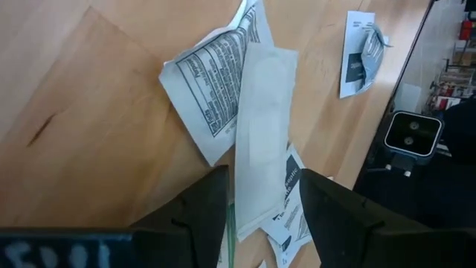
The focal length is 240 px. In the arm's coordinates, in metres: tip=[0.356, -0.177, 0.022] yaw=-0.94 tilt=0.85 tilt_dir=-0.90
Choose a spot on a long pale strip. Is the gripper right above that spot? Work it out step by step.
Long pale strip: pixel (259, 141)
Going straight down, the gripper lands at: (248, 172)
Gap right in the picture ≈ 0.008 m
Gap up in the picture ≈ 0.014 m
Picture right, in the arm's axes = (cos(yaw), sin(yaw)) = (cos(-0.94), sin(-0.94)) = (0.590, -0.808)
Picture up, in the arm's axes = (-sin(yaw), cos(yaw)) = (0.808, 0.590)
Move = gap right * picture right + gap up * picture up = 0.008 * (0.590, -0.808) + 0.014 * (0.808, 0.590) = (0.016, 0.002) m
Goal = tip + move = (0.356, -0.177) + (0.016, 0.002) = (0.372, -0.175) m
Length of the move = sqrt(0.016^2 + 0.002^2) = 0.016 m
Lined up (within 0.02 m)? 0.016 < 0.02, so yes
